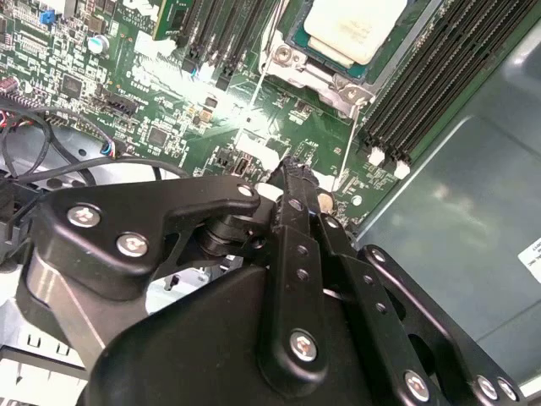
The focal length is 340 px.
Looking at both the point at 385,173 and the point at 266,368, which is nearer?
the point at 266,368

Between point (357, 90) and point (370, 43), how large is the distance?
26mm

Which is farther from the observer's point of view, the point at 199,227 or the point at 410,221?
the point at 410,221

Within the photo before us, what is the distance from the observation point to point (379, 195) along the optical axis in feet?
0.81

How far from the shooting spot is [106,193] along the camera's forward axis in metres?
0.08

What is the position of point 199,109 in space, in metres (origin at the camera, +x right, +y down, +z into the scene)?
(-0.044, -0.058, 0.213)

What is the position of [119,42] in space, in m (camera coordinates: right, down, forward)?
(-0.086, -0.091, 0.191)

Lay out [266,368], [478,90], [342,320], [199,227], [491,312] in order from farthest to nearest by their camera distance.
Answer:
[491,312] → [478,90] → [199,227] → [342,320] → [266,368]

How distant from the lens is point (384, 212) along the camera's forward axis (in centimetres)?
24.4

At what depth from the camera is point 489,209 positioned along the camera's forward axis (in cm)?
16.3

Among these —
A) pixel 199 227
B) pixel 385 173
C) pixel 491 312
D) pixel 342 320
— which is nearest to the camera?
pixel 342 320

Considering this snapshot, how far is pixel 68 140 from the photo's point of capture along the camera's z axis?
0.770 feet

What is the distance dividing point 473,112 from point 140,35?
20.0 centimetres

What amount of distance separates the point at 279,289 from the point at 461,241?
13.6 centimetres

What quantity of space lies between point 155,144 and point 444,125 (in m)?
0.19

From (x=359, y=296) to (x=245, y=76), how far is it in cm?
15.6

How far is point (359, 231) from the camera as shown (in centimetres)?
26.0

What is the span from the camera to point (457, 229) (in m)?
0.18

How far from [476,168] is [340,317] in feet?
0.47

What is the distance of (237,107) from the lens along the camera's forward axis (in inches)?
8.31

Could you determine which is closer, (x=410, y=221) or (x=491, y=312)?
(x=410, y=221)

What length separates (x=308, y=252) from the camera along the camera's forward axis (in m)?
0.09

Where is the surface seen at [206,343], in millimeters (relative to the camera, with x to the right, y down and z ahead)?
(-11, 26, 60)
